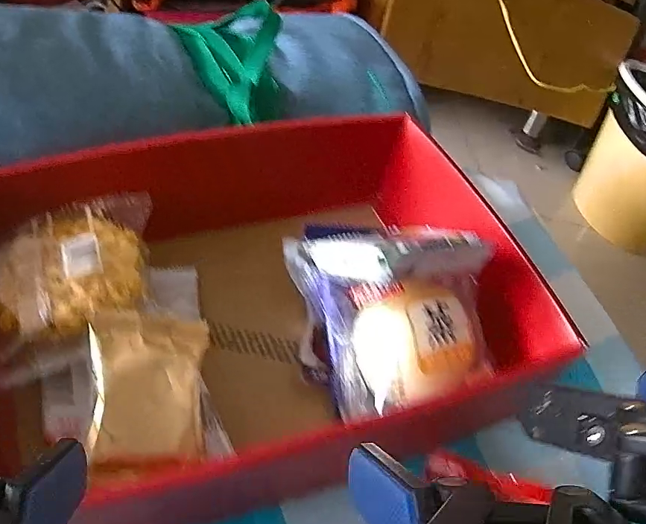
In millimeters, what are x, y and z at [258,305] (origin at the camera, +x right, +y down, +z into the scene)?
(-35, 24, 301)

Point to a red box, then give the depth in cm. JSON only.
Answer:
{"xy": [194, 180], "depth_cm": 30.4}

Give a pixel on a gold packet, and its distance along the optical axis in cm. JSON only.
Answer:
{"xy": [141, 388], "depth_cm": 20.5}

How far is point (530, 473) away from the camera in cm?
26.9

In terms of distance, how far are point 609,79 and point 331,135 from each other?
0.74m

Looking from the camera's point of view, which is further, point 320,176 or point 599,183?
point 599,183

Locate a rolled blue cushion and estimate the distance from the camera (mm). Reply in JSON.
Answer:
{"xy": [112, 76], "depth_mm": 306}

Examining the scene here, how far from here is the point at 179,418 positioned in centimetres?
20.5

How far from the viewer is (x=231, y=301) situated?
0.983 ft

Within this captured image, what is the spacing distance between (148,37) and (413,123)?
0.19 meters

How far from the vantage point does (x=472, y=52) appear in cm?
80.6

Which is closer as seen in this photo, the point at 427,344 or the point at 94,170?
the point at 427,344

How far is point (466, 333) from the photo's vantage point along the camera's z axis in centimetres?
25.0

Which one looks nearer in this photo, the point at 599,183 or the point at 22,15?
the point at 22,15

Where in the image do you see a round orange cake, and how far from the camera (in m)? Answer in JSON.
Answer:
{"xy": [410, 336], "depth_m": 0.236}

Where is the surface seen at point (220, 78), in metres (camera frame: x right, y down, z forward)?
(-0.064, -0.123, 0.352)

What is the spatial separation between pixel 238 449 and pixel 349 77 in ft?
0.89

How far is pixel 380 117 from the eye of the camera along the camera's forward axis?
33.5cm

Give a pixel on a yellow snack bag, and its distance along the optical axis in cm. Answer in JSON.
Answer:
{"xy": [67, 269], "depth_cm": 23.1}

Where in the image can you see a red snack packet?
[484,478]

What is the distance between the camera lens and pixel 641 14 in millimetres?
799

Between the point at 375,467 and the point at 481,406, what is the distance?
13.0 centimetres

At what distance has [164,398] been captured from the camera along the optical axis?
8.12 inches
